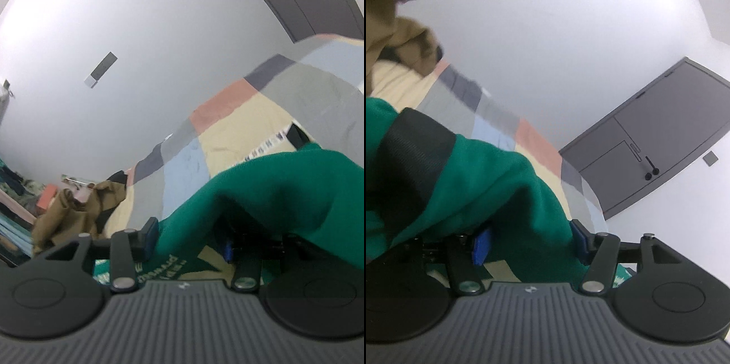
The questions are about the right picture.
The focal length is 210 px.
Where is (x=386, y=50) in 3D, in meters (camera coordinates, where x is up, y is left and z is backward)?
(0.345, 0.411, -0.333)

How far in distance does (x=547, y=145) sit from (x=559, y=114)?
1.18 metres

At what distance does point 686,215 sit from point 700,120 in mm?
798

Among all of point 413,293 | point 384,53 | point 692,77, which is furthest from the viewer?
point 692,77

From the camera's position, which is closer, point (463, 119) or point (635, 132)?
point (463, 119)

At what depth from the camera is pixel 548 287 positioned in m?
0.06

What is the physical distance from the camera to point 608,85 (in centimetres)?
179.9

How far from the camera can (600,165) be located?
1812 millimetres

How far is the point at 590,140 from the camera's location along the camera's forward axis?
6.663 feet

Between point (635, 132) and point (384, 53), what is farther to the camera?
point (635, 132)

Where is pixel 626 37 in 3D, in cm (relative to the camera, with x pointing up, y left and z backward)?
(129.4, -73.4, -145.3)

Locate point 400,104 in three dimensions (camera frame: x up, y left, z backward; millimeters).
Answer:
(177, 332, -365)

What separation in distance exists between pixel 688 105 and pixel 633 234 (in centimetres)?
119.9

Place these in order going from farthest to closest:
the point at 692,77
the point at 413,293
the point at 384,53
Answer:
the point at 692,77
the point at 384,53
the point at 413,293

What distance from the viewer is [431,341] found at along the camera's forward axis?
0.112 ft

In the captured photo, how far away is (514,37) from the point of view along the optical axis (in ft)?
4.39

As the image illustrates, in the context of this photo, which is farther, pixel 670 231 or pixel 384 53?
pixel 670 231

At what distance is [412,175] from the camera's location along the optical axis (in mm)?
69

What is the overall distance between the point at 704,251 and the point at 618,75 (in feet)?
5.42

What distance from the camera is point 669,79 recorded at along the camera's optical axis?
1657 millimetres

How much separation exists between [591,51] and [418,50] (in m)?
1.55

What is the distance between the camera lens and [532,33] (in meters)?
1.34

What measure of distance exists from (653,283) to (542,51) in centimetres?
179.7
